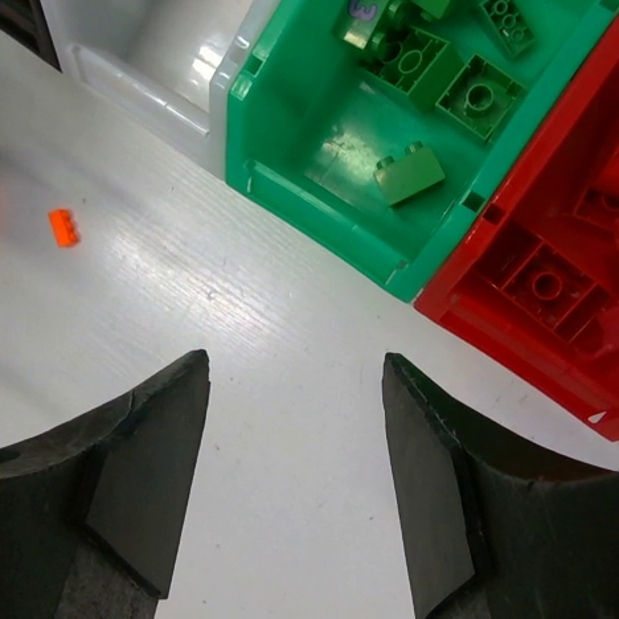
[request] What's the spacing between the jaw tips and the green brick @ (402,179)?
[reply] Looks like 14.5 cm.
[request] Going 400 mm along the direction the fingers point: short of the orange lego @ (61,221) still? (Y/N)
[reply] N
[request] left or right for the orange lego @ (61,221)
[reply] Left, that's it.
